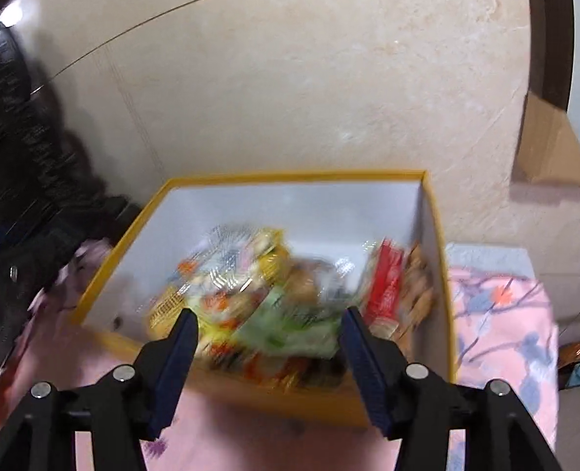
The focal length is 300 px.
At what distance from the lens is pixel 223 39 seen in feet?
0.83

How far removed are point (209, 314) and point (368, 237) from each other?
210 millimetres

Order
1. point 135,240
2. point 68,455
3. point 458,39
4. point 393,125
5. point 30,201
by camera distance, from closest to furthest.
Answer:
point 68,455
point 458,39
point 393,125
point 135,240
point 30,201

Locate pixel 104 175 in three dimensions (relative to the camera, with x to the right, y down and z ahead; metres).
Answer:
(-0.323, -0.106, 0.448)

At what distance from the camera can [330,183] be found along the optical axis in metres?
0.32

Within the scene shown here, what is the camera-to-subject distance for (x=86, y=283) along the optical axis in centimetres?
42.3

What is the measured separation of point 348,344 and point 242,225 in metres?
0.31

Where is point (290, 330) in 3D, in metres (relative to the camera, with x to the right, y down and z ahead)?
(0.001, 0.080, 0.243)

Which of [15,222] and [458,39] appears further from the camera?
[15,222]

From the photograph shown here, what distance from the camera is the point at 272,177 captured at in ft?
1.09

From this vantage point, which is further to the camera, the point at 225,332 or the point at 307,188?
the point at 307,188

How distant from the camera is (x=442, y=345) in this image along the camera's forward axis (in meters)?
0.18

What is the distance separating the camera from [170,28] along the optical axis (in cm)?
25.0

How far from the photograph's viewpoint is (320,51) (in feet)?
0.81

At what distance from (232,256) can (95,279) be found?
149 millimetres

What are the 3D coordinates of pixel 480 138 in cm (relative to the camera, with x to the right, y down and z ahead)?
(20.5, -10.3, 26.3)

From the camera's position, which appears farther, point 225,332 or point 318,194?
point 318,194

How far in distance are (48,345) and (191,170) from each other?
0.37m

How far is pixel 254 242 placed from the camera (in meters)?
0.32

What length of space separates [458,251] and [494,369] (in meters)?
0.17

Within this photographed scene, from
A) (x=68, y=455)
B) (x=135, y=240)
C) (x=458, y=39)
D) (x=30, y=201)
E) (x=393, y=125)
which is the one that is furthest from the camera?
(x=30, y=201)

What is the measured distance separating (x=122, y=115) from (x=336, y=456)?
47.8 cm

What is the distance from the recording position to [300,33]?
0.24 metres
